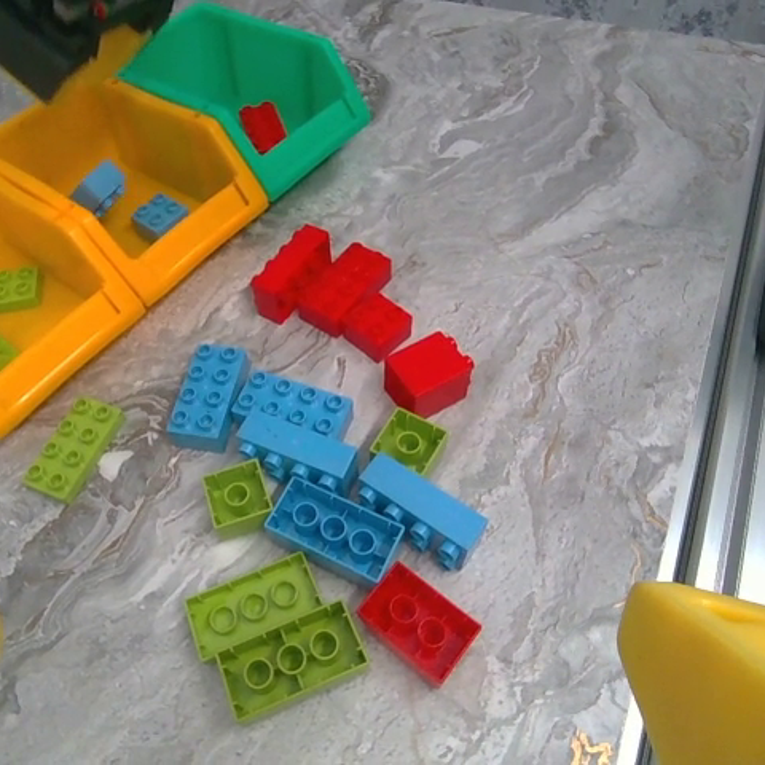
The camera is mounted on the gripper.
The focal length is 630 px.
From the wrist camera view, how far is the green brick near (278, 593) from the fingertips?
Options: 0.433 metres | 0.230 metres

0.230 metres

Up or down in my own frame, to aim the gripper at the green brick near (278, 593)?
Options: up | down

down

